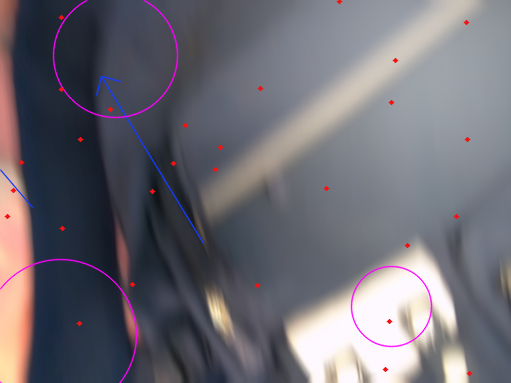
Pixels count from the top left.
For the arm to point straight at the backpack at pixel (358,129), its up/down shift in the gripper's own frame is 5.4cm up.
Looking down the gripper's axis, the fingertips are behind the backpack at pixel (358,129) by 11.1cm.
